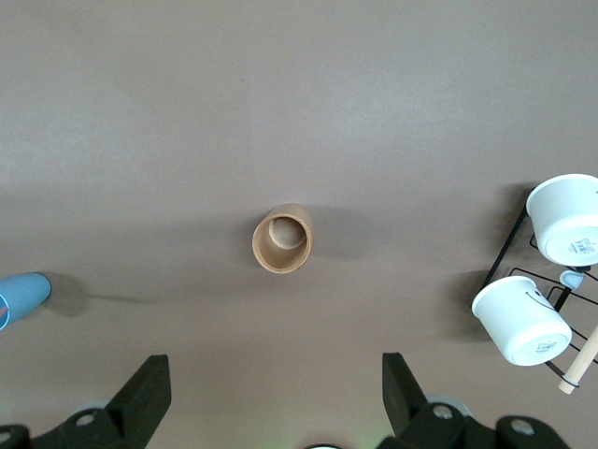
does the cup at (23, 296) exceed 30 centimeters in distance from the camera
Yes or no?
Answer: yes
Can you tell how far the surface at (47, 112) is from the camera? Roughly is fine.
Answer: around 59 centimeters
How far away does the surface at (544, 127) sit from the point where this was shot? Roughly is fine.
Answer: around 55 centimeters
Please report the distance between the lens and the surface at (389, 94). Roughly is fine.
Answer: around 56 centimeters
